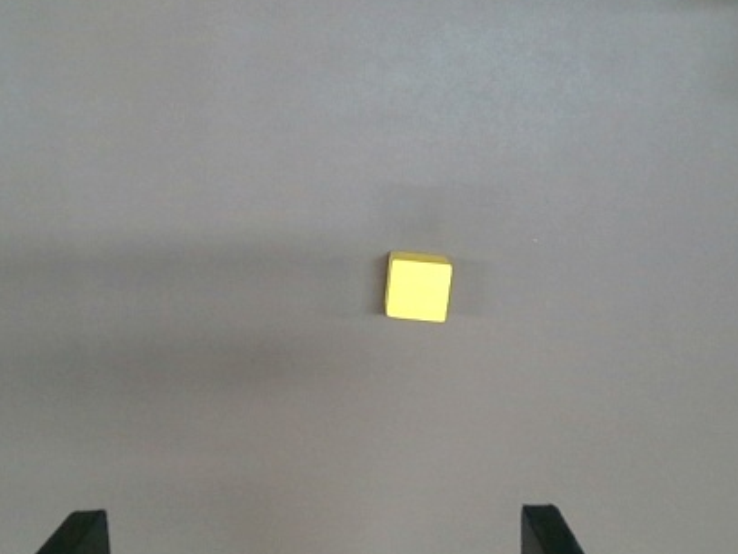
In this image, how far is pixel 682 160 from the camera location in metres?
0.606

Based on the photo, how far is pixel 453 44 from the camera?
23.15 inches

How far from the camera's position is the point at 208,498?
667 millimetres

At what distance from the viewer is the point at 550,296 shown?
630 mm

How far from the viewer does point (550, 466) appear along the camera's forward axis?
661 millimetres

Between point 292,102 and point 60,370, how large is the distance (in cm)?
32.5

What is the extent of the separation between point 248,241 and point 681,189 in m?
0.382

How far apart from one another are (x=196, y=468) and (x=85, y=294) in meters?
0.192

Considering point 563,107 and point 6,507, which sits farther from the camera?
point 6,507

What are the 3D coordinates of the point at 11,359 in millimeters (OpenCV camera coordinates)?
(-330, 76, 641)

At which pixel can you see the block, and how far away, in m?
(418, 288), 0.582 m

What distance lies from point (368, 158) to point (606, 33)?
0.227 m

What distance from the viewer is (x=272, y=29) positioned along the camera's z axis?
0.585 m

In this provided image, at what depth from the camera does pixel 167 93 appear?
1.953ft

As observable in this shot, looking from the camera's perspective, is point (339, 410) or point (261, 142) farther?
point (339, 410)

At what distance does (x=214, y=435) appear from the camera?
0.655 metres

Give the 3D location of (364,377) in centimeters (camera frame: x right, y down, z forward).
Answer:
(-0.4, 9.2, 64.5)
